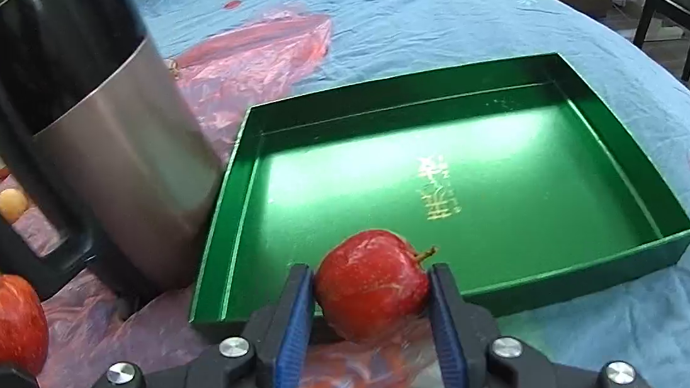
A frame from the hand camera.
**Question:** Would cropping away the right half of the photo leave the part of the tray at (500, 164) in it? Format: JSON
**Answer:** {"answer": "no"}

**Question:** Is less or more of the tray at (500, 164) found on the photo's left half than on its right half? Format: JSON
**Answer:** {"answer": "less"}

